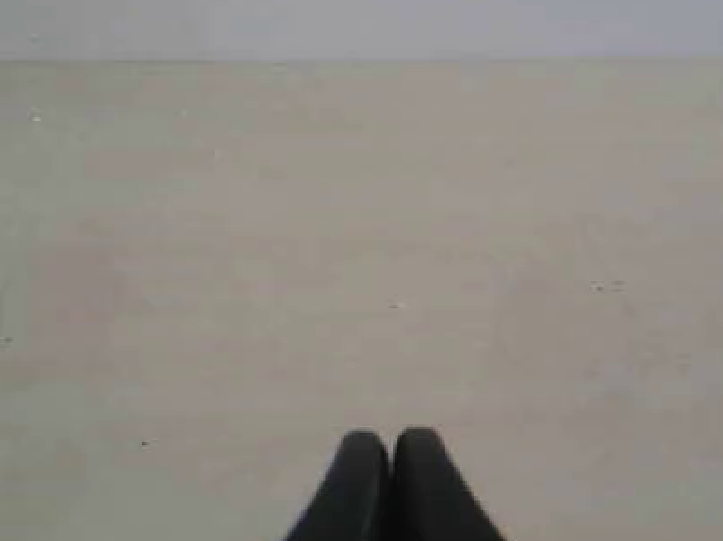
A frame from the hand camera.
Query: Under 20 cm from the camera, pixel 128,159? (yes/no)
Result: no
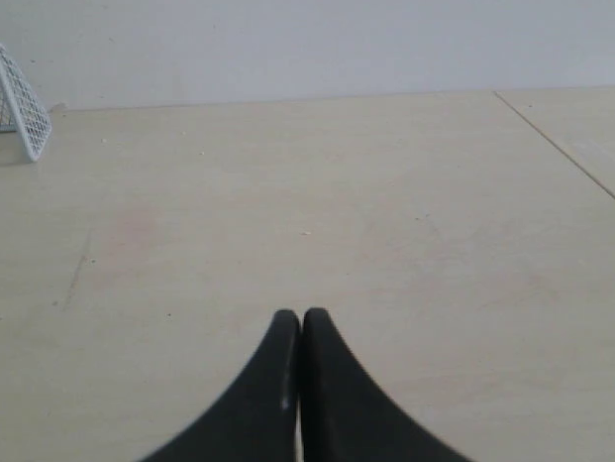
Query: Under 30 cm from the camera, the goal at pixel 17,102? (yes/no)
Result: no
